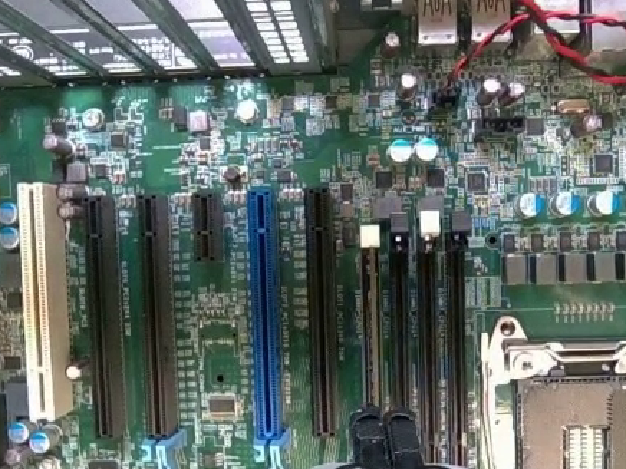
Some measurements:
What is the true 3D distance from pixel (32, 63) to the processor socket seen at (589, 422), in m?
0.235m
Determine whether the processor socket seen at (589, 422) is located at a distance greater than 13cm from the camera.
yes
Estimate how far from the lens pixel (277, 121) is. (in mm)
214mm
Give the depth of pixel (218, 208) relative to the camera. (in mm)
210mm
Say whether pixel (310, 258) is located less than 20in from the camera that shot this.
yes
